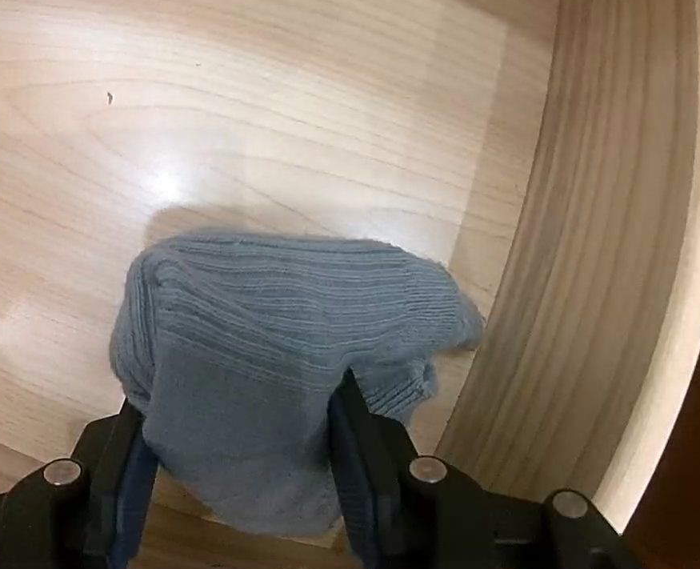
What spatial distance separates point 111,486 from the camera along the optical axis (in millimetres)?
71

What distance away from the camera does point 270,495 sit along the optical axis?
0.358ft

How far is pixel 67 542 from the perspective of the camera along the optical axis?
6.1cm

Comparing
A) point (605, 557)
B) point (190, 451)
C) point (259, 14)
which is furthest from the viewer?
point (259, 14)

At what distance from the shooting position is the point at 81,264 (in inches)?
5.27

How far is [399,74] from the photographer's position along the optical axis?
14.9cm

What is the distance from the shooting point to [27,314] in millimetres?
131

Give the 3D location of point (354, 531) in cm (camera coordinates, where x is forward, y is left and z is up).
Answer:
(8.4, -0.3, -4.6)

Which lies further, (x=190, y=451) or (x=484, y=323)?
(x=484, y=323)

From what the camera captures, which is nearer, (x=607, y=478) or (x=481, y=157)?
(x=607, y=478)

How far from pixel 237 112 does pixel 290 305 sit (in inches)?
2.66

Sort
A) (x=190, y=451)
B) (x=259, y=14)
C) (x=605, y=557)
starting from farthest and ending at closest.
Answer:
1. (x=259, y=14)
2. (x=190, y=451)
3. (x=605, y=557)

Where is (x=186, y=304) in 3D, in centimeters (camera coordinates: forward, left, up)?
(9.9, 3.5, -0.4)

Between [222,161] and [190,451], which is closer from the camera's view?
[190,451]

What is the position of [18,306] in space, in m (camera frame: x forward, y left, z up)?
(0.130, 0.106, -0.008)

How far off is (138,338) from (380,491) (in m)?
0.063

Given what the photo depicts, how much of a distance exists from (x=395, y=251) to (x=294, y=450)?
5.6 centimetres

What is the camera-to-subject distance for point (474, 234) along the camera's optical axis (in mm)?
160

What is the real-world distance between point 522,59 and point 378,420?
0.447ft

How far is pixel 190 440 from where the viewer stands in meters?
0.097

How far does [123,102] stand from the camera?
0.430 ft

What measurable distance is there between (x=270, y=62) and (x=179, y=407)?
0.106 metres

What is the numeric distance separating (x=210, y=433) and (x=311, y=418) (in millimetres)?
23
